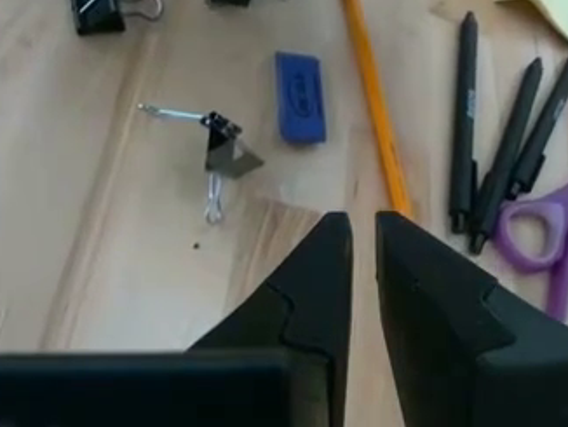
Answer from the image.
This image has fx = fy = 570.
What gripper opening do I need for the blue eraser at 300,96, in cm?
about 2.1 cm
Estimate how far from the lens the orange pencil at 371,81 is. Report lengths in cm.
about 28.3 cm
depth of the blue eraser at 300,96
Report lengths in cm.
about 25.9 cm
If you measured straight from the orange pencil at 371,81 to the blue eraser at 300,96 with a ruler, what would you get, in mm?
about 44 mm
